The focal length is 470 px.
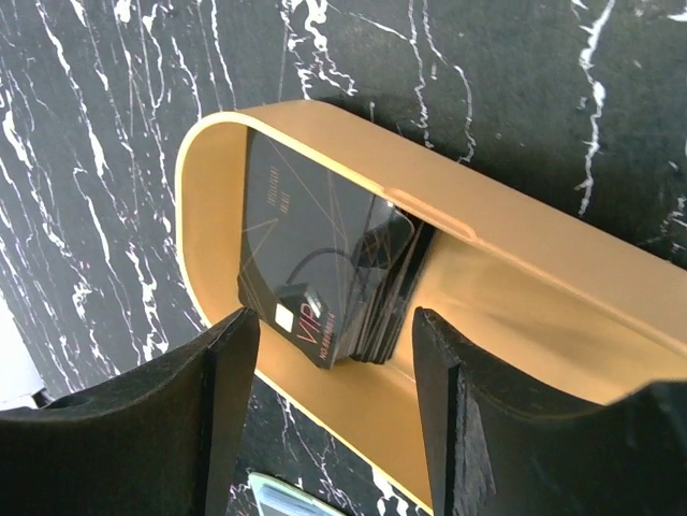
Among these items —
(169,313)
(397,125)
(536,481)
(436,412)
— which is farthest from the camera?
(169,313)

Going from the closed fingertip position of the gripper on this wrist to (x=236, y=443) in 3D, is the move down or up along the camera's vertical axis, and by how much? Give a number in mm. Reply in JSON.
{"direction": "down", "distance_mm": 28}

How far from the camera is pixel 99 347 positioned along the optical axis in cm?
43.4

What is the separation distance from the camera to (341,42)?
156 millimetres

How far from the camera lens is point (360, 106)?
6.36 inches

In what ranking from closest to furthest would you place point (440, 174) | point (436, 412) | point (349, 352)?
point (436, 412)
point (440, 174)
point (349, 352)

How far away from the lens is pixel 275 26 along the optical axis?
6.71 inches

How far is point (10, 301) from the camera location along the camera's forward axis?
57.4cm

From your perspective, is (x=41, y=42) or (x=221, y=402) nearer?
(x=221, y=402)

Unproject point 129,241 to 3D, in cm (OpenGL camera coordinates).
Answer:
(-14.1, 1.1, -31.1)

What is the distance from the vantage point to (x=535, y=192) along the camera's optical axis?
136mm

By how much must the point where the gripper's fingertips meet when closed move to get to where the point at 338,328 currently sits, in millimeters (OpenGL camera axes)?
(2, -6, -20)

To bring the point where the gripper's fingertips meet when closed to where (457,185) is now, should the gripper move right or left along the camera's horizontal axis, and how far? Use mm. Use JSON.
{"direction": "right", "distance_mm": 34}

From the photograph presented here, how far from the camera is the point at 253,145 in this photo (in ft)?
0.523

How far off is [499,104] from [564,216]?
1.45 inches

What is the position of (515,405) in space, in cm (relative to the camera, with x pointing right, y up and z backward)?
(2.6, -2.2, -6.8)

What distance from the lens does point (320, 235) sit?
158mm

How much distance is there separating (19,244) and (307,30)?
0.429 metres

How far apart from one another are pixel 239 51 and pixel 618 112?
138 mm

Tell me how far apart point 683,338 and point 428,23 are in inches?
4.15

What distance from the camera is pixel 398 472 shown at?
0.529ft

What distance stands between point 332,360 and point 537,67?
121 millimetres

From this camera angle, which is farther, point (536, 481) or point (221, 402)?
point (221, 402)

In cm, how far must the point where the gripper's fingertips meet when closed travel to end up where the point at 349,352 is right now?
3.6

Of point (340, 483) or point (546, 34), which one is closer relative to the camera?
point (546, 34)

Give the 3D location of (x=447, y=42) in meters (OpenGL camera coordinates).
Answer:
(0.030, 0.063, -0.135)

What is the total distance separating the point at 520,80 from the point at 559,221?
0.134 ft
